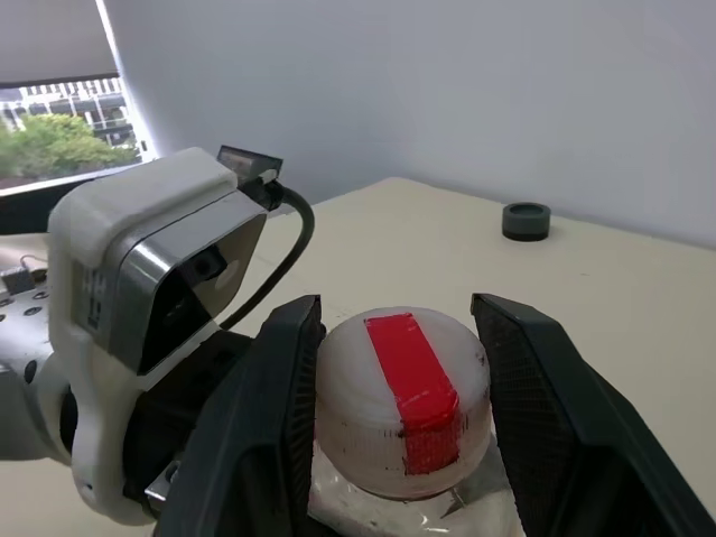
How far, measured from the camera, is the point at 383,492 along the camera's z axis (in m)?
0.085

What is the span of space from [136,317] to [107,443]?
0.183ft

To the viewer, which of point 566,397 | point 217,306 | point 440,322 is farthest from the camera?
point 217,306

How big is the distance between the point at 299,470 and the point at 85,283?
7.4cm

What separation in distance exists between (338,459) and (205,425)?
0.034m

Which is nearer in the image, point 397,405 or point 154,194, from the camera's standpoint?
point 397,405

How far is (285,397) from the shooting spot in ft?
0.206

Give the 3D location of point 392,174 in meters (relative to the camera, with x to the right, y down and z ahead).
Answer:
(0.069, -0.187, 0.878)

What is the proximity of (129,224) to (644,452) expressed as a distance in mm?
106

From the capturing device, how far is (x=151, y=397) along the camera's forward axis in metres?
0.133

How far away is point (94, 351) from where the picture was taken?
0.118 metres

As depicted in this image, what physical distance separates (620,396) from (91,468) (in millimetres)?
144

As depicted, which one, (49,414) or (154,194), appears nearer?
(154,194)

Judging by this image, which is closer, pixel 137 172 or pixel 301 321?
pixel 301 321

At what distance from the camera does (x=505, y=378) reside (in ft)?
0.265

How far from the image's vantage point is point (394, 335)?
0.300ft

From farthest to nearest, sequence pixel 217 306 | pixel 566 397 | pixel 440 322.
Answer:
pixel 217 306 → pixel 440 322 → pixel 566 397

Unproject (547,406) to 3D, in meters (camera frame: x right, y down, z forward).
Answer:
(0.028, 0.020, 0.065)

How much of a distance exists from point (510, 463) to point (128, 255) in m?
0.089

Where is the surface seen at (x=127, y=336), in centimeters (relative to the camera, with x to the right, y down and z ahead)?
(-5.8, 1.7, 11.0)

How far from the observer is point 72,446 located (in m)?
0.144

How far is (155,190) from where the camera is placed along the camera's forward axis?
0.355ft

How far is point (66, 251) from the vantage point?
0.101 metres
